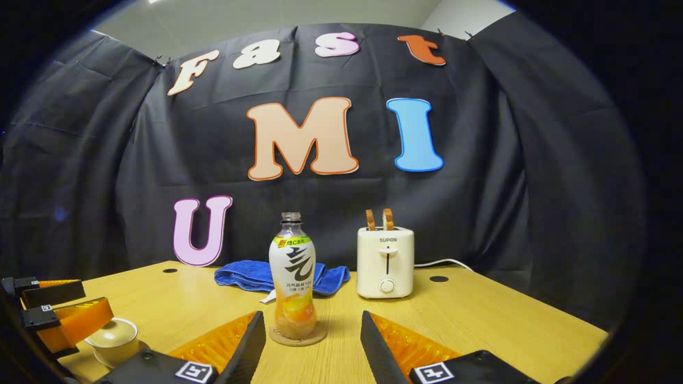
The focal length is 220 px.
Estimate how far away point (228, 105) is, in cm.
74.2
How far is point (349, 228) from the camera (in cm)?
70.8
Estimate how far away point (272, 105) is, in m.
0.71
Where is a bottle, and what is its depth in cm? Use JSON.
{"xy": [292, 248], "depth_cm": 27.2}
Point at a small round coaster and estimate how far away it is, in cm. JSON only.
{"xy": [319, 333], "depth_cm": 32.1}
